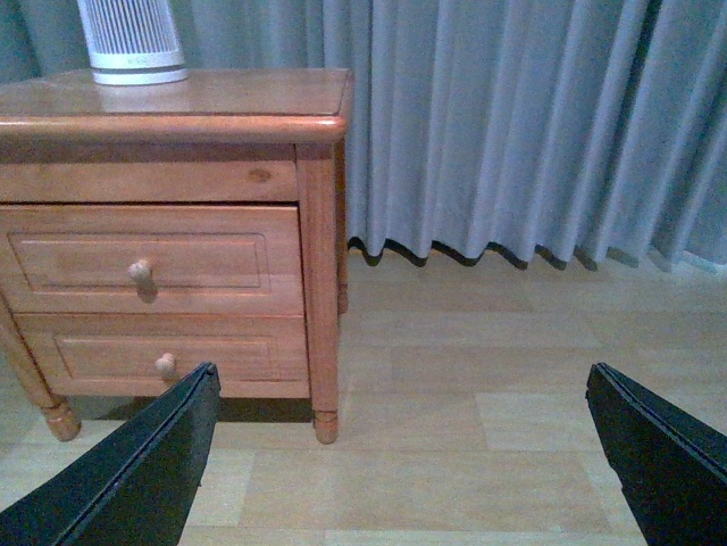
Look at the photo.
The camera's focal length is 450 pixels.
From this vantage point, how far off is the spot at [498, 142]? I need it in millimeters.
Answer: 1048 millimeters.
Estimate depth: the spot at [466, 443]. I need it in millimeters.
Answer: 734 millimeters.
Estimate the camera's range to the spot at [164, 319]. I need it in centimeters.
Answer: 56.6 centimeters.
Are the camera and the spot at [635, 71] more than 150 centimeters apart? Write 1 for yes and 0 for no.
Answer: 0
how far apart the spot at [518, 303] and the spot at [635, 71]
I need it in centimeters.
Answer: 56.4 centimeters.
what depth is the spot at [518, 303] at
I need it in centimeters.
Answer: 110.2 centimeters.
